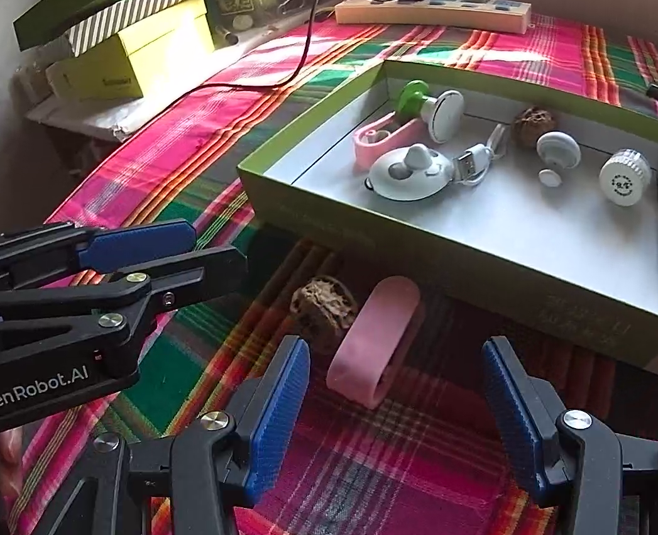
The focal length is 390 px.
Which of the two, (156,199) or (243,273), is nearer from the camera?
(243,273)

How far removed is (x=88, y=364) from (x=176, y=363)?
8.9cm

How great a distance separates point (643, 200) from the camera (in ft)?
0.523

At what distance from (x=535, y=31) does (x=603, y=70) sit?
0.403ft

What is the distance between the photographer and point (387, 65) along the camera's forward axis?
0.247 metres

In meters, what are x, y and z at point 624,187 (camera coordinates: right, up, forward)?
(0.150, 0.041, 0.153)

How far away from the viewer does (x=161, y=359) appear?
171mm

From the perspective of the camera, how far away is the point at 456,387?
13.3 cm

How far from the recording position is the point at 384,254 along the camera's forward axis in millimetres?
160

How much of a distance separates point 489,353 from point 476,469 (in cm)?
4.5

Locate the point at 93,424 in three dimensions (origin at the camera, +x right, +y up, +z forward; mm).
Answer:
(-120, -77, 155)

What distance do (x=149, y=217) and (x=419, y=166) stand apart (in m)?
0.182

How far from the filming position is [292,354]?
4.35 inches

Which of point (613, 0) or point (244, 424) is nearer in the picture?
point (244, 424)

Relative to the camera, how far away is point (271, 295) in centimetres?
18.1

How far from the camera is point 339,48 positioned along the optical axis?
0.377 m

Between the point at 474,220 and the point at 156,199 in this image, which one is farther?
the point at 156,199

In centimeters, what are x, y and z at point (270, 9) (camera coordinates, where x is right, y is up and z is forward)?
(-11.1, 40.9, 51.9)

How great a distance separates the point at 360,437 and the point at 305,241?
0.102 meters

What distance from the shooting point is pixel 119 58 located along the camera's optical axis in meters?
0.391

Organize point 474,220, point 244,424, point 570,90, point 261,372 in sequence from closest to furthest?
point 244,424 < point 261,372 < point 474,220 < point 570,90

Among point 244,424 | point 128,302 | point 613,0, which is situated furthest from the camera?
point 613,0

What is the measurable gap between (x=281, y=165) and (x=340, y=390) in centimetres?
13.0
